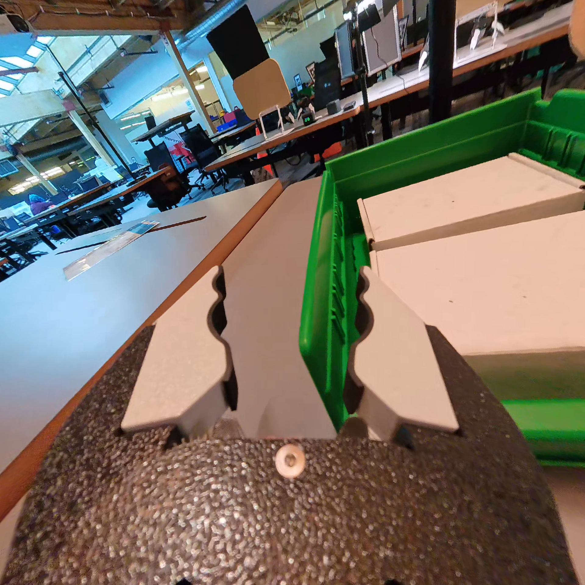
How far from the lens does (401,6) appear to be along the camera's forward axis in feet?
12.70

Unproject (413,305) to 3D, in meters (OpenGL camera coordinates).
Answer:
(0.079, -0.009, -0.160)

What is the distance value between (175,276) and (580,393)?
452mm

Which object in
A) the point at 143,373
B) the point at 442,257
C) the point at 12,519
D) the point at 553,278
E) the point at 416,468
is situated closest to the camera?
the point at 416,468

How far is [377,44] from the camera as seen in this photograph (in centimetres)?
178.7

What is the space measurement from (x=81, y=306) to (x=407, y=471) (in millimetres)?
584

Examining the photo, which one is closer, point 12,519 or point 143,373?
point 143,373

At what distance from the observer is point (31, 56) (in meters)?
4.73

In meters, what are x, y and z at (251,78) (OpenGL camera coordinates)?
(-0.251, 1.298, -1.490)

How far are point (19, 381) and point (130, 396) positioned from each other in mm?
421

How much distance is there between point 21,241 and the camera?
15.217 ft

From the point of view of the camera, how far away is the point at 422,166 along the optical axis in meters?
0.29

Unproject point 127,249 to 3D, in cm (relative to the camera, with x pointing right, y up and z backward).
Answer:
(-44.0, 11.4, -65.5)

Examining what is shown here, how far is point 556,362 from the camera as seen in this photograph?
0.381ft

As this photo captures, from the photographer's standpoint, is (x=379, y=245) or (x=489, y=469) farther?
(x=379, y=245)

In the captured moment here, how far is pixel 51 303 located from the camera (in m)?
0.54

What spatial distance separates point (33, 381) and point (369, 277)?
43.7 cm

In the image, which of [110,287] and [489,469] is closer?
[489,469]

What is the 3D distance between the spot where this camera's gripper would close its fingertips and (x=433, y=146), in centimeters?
24.7

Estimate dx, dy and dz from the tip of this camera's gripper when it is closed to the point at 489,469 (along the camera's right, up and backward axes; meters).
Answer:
(0.042, -0.052, 0.100)

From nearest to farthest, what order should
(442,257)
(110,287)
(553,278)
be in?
(553,278)
(442,257)
(110,287)

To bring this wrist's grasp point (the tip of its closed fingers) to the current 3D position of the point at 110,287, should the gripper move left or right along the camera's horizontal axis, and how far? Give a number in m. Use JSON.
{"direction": "left", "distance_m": 0.361}

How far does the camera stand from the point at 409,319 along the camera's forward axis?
0.307 feet

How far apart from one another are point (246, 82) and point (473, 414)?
1992 mm

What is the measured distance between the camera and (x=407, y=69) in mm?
1798

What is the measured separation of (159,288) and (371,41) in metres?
2.43

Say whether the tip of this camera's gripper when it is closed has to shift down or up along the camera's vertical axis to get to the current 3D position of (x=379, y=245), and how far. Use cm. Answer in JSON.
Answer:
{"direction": "up", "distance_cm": 2.9}
